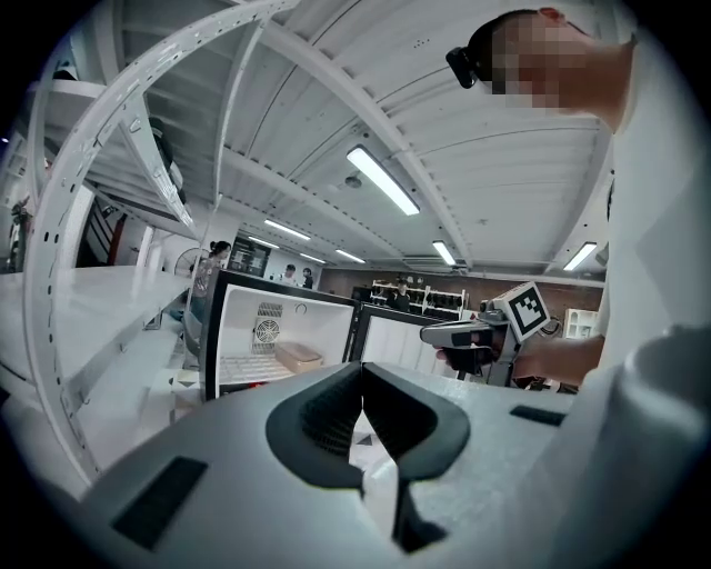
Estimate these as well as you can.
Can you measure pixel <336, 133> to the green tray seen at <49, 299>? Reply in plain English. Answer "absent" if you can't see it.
absent
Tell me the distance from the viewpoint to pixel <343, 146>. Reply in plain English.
That's 1.65 metres.
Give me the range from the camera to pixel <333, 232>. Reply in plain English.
Somewhere near 4.42 metres.
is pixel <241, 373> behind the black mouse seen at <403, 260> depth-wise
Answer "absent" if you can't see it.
absent
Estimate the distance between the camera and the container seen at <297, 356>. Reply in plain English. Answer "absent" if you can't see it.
0.50 metres from the camera.
